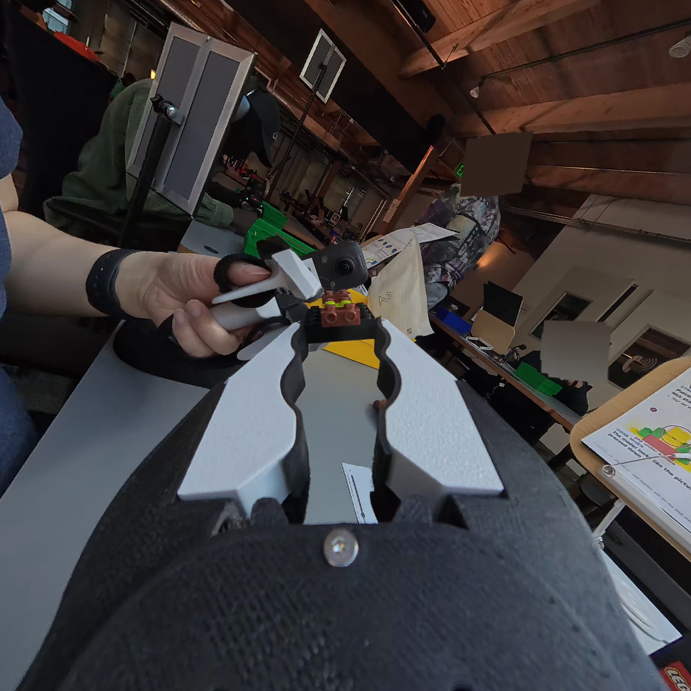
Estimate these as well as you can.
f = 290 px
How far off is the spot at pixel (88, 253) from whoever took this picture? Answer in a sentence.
The spot at pixel (88, 253) lies at roughly 268 mm from the camera.
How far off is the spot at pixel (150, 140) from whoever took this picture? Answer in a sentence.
The spot at pixel (150, 140) lies at roughly 570 mm from the camera.
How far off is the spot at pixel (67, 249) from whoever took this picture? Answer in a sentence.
The spot at pixel (67, 249) lies at roughly 269 mm from the camera.
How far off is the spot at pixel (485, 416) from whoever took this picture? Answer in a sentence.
The spot at pixel (485, 416) lies at roughly 81 mm from the camera.
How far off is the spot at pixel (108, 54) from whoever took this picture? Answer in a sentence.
The spot at pixel (108, 54) lies at roughly 4813 mm from the camera.
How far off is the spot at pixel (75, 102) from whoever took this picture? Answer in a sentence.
The spot at pixel (75, 102) lies at roughly 915 mm from the camera.
